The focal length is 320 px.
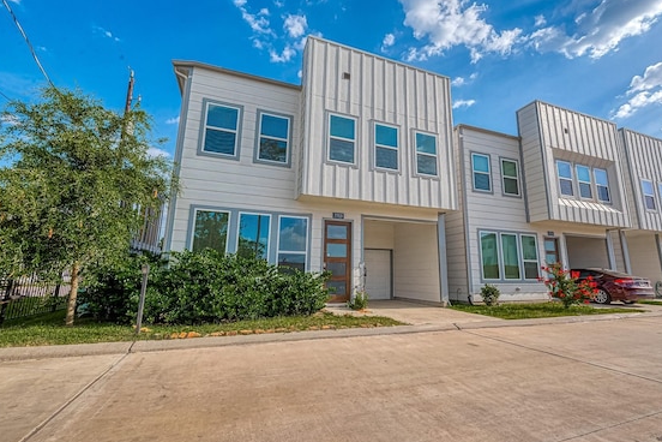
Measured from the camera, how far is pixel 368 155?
9.50 metres

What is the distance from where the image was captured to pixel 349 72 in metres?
9.71

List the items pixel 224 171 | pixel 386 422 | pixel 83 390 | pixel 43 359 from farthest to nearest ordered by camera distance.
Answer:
pixel 224 171 → pixel 43 359 → pixel 83 390 → pixel 386 422

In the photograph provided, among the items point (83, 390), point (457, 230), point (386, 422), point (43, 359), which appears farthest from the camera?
point (457, 230)

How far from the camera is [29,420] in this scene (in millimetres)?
2629

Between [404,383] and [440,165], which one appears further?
[440,165]

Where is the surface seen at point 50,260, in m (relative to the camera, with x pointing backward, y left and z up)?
(-6.05, 4.99, -0.69)

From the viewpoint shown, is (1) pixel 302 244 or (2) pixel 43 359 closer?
(2) pixel 43 359

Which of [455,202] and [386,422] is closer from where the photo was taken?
[386,422]

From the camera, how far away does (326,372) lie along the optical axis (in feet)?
12.3

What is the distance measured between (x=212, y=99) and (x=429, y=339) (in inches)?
326

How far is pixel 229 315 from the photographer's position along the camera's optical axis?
6.54m

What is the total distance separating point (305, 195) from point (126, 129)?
13.8 ft

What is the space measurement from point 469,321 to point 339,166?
522cm

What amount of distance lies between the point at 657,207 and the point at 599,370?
16.3 m

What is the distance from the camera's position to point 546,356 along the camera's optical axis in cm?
437

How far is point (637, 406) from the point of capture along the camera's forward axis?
263cm

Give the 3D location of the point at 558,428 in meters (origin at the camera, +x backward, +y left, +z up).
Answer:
(-2.29, -1.72, -1.55)

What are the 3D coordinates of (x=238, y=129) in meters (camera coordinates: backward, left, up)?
(-9.19, 2.61, 2.62)

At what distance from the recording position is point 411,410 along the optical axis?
2693mm

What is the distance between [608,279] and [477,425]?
12.8 metres

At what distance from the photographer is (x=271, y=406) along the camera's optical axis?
284cm

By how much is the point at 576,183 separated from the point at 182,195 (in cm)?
1453
